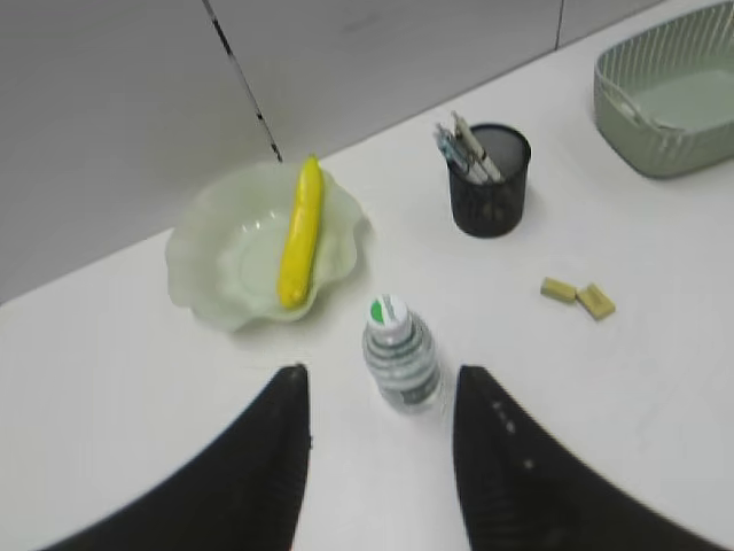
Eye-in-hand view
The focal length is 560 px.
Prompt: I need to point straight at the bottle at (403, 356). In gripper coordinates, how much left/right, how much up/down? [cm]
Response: 2.3 cm right, 14.8 cm down

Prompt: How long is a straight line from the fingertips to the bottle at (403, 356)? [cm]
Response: 30.9 cm

